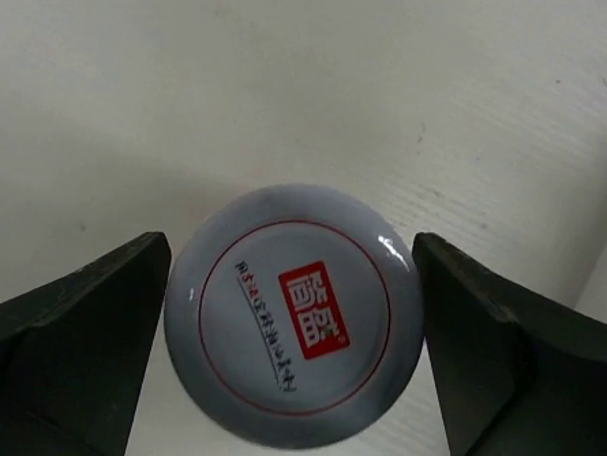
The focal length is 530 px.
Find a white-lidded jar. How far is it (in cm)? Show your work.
Location: (295, 316)
Edge pixels: (293, 184), (293, 447)
Size in pixels = 447 - 184 = 263 px
Physical size ~ 6.1 cm
Depth = focal length * physical size / size in pixels = 530 * 6.1 / 263 = 12.3 cm
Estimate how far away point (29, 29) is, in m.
0.223
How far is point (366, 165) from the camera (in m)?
0.222
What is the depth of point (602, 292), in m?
0.204
